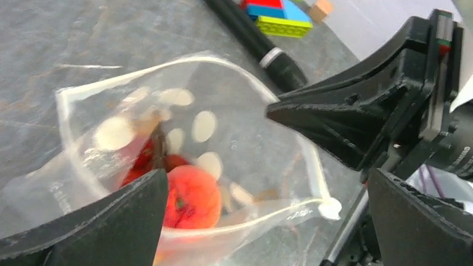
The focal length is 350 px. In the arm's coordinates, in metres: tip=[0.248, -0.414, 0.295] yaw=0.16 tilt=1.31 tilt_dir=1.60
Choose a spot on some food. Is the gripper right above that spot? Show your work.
Food: at (195, 200)
Spot straight below the gripper: (188, 222)
Error right in the picture ≈ 0.003 m
Error up in the picture ≈ 0.017 m
Picture right, in the arm's axes = (cos(yaw), sin(yaw)) = (cos(0.16), sin(0.16)) = (0.987, 0.159)
Picture up, in the arm's axes = (-sin(yaw), cos(yaw)) = (-0.159, 0.987)
Move = error right × picture right + error up × picture up = 0.003 × (0.987, 0.159) + 0.017 × (-0.159, 0.987) = (0.000, 0.017) m
Goal = tip + move = (0.248, -0.414) + (0.000, 0.017) = (0.248, -0.397) m
Length of the move = √(0.000² + 0.017²) = 0.017 m
Lined up (within 0.02 m)? 0.017 < 0.02, so yes
